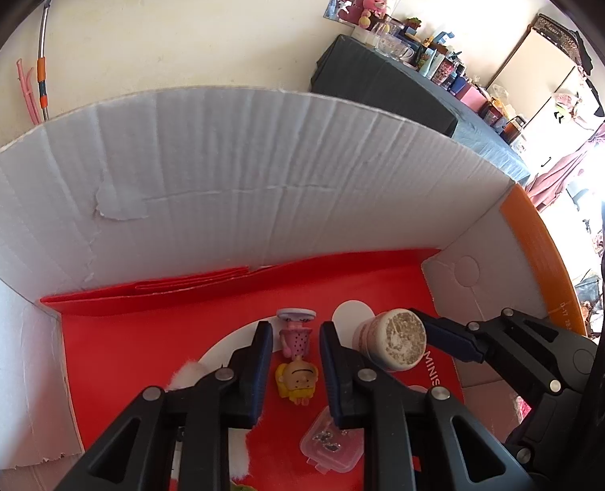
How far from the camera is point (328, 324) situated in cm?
11.2

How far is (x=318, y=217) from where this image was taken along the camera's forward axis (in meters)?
0.096

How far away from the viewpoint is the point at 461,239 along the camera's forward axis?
0.153 metres

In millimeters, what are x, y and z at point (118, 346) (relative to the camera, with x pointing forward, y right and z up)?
(93, -96, -50)

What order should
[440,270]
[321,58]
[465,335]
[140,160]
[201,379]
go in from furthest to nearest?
[321,58], [440,270], [465,335], [201,379], [140,160]

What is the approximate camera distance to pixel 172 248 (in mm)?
80

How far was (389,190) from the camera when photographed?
9.4 centimetres

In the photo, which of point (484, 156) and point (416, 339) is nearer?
point (416, 339)

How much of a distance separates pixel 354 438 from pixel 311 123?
14.9cm

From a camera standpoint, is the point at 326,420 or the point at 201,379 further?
the point at 326,420

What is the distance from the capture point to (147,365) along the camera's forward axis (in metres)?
0.095

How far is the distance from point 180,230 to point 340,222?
63mm

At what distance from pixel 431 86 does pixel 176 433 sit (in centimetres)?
98.3

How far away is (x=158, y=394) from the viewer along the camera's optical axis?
0.058 m

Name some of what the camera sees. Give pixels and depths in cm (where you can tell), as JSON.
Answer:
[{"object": "yellow figurine", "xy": [298, 383], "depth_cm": 10.4}, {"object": "white cardboard box", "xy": [216, 170], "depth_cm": 6.2}, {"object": "red bag", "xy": [168, 333], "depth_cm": 10.6}, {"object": "small clear plastic case", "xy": [332, 443]}, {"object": "pink figurine", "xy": [295, 335], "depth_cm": 11.8}]

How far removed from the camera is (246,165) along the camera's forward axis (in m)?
0.064

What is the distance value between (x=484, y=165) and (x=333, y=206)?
82mm

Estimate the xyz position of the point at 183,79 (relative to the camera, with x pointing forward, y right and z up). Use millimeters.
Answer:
(719, -457, 671)
